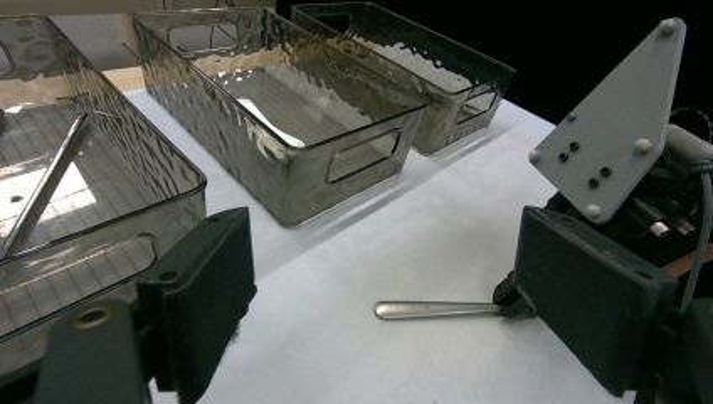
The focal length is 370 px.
lens-to-surface at <660, 202> distance (centimeters) ... 17.5
est. distance the surface at <660, 202> to the surface at <601, 273> (centimeters) ... 14.7
further back: the surface at <673, 86> or the surface at <322, 214> ... surface at <322, 214>
